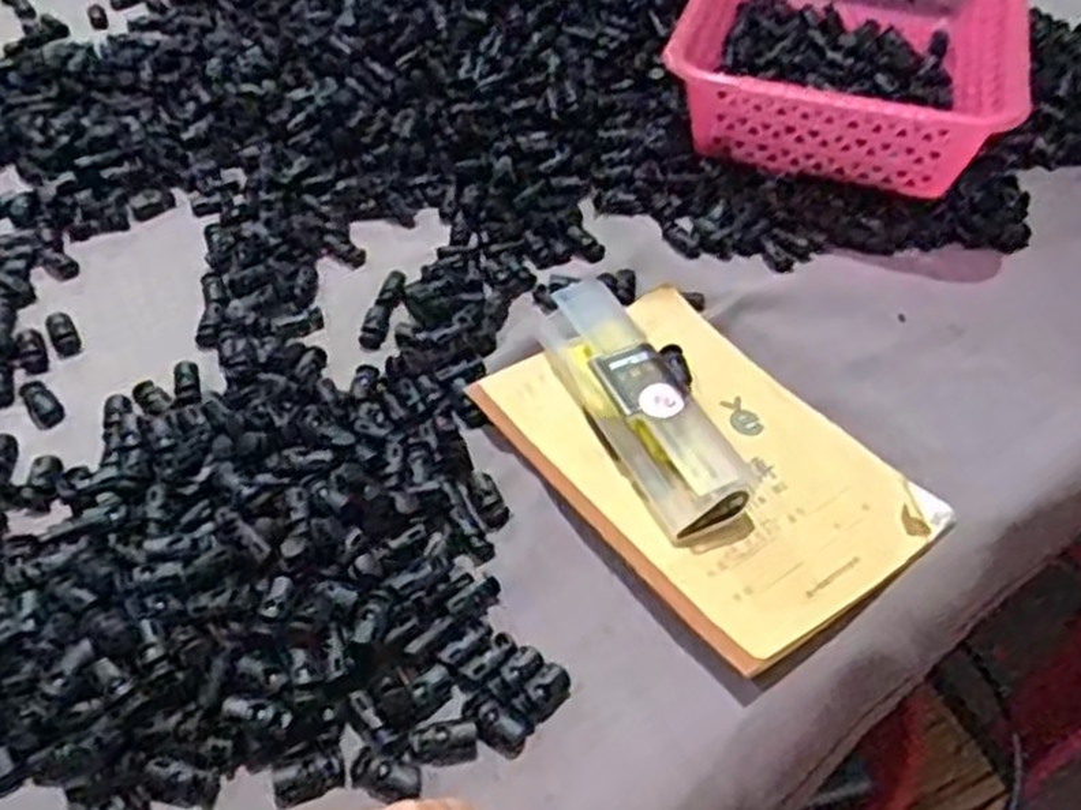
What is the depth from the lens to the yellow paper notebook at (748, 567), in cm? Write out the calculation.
Opposite edges: (537, 352), (813, 635)
Real span parallel to the image plane: about 19.9 cm
Span in pixels = sqrt((813 - 537)^2 + (635 - 352)^2) = 395 px
Focal length: about 960 px
Depth = focal length * real span / span in pixels = 960 * 19.9 / 395 = 48.4 cm
